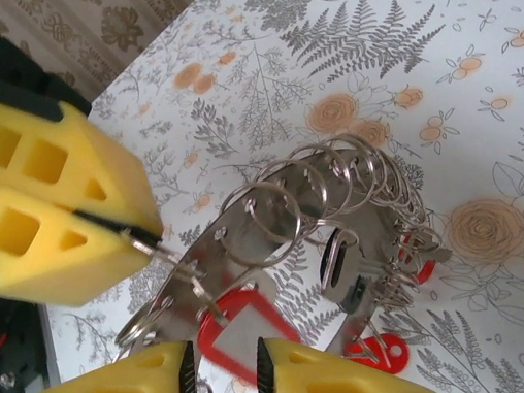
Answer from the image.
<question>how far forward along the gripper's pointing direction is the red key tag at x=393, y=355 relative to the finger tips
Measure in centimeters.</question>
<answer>about 9.0 centimeters</answer>
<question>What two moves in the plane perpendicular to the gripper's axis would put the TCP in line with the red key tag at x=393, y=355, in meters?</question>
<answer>0.092 meters to the right, 0.092 meters down</answer>
